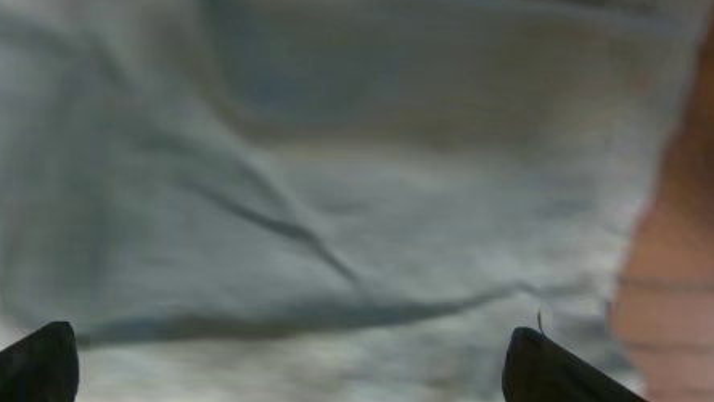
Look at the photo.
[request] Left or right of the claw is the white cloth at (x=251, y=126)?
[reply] left
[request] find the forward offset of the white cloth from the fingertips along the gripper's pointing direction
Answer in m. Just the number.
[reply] 0.062
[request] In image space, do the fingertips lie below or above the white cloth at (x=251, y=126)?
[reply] below
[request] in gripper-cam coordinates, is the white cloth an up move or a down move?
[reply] up
